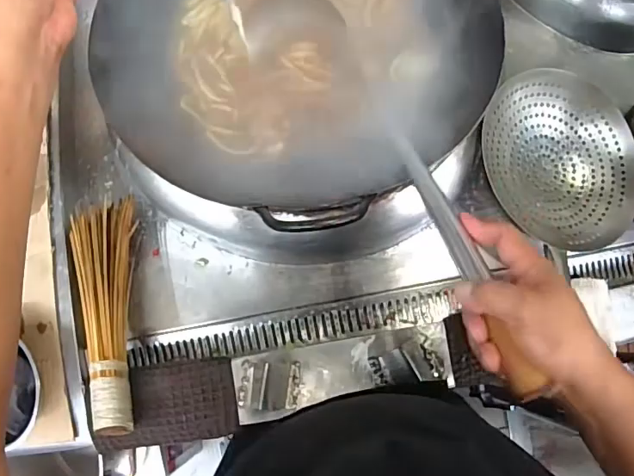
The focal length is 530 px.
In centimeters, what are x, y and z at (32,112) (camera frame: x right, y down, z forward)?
(-15.8, -7.5, 26.1)

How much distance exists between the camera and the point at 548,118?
0.652 m

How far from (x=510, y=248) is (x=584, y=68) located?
557mm

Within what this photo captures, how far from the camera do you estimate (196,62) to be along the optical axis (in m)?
0.589

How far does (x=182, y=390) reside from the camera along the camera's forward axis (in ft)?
1.938

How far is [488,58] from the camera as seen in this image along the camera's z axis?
521mm

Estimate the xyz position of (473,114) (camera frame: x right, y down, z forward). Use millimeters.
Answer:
(153, -122, 489)

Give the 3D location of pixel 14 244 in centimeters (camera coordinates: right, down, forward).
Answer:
(-16.7, 0.0, 25.7)

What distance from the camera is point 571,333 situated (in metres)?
0.314

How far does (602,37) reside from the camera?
0.731 m

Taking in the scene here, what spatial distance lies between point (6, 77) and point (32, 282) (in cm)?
45.7

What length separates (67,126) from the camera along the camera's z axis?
70.3cm

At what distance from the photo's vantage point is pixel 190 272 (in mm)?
676

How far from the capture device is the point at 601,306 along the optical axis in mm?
555
